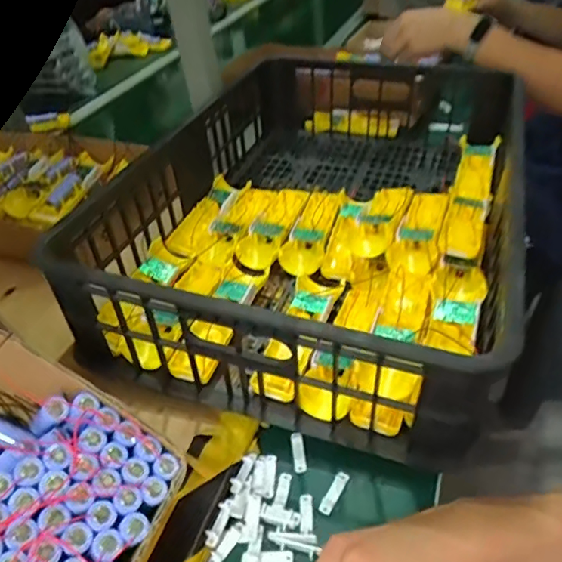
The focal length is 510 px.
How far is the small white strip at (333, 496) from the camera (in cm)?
40.9
